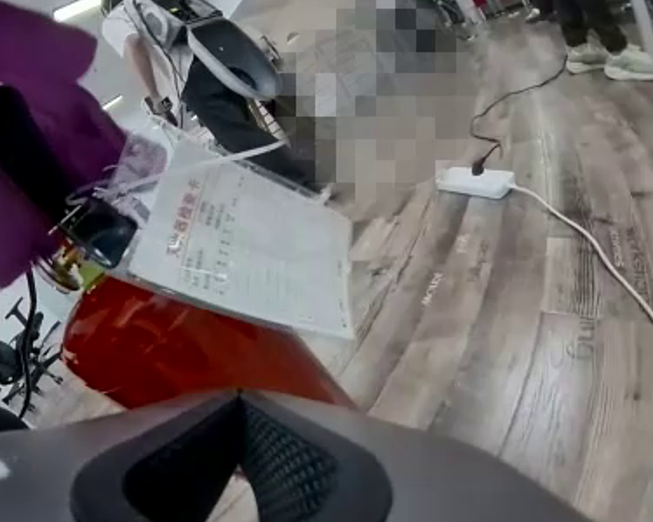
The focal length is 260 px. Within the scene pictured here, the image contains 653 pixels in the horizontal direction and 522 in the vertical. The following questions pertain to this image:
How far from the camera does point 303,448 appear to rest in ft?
0.230

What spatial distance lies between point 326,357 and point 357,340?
0.072m

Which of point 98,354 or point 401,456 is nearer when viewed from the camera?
point 401,456

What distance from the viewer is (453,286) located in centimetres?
52.2

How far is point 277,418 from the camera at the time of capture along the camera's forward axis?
0.265 feet

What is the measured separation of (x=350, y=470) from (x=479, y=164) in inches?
32.86

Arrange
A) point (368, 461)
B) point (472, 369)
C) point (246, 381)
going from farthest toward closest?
point (472, 369) > point (246, 381) > point (368, 461)

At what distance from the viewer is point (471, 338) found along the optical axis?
16.66 inches

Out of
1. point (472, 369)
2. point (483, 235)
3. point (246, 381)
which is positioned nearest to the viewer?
point (246, 381)

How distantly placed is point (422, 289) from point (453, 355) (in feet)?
0.544

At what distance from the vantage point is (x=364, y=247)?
772 millimetres

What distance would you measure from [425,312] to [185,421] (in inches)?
19.68

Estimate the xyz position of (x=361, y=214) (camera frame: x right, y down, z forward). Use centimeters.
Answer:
(12.3, -15.9, 93.5)

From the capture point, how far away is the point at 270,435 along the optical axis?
0.080 meters

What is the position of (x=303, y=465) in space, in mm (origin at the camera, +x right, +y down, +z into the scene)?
(-3, 62, 69)

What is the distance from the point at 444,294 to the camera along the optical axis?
20.35 inches

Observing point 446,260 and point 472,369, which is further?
point 446,260

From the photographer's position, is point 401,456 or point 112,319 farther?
point 112,319

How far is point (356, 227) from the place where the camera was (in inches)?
34.95

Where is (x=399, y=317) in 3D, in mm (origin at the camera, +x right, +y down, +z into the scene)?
(146, 109, 528)

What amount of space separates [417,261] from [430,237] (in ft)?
0.274

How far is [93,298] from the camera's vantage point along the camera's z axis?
0.098m

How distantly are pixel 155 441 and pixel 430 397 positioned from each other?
1.359 feet
